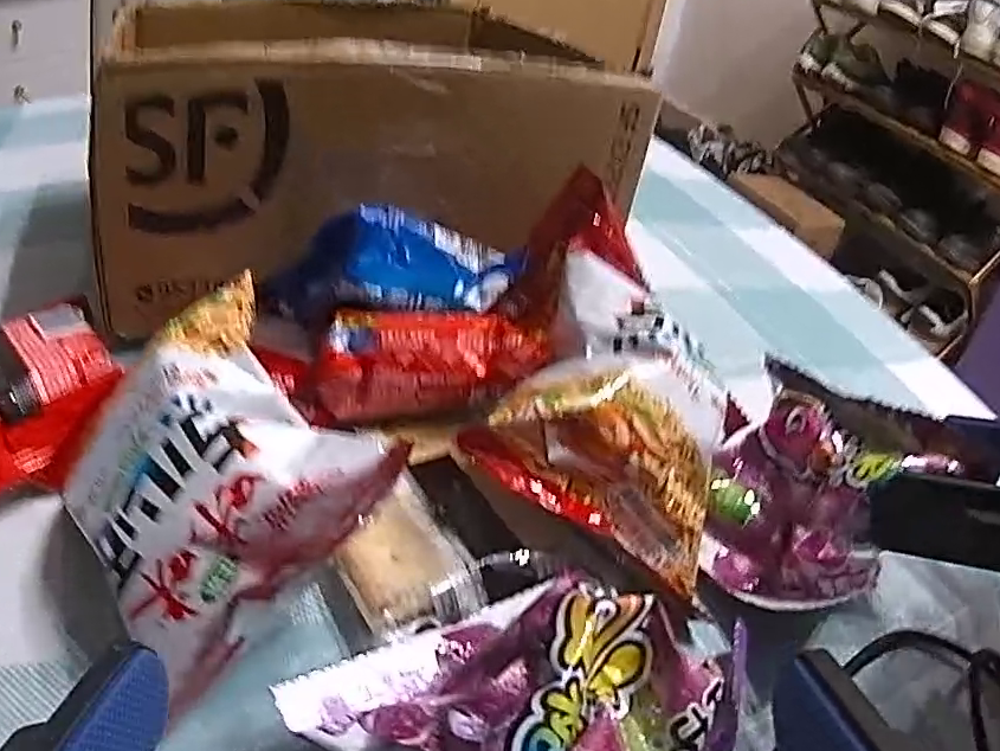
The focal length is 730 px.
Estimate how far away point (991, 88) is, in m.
1.398
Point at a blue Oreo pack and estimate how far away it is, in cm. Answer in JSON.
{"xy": [375, 260], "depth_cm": 26.1}
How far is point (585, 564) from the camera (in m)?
0.239
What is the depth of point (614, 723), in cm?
16.1
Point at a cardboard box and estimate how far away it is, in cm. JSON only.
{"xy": [244, 120], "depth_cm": 26.2}
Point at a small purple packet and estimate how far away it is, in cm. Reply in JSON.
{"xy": [566, 692], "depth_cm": 16.4}
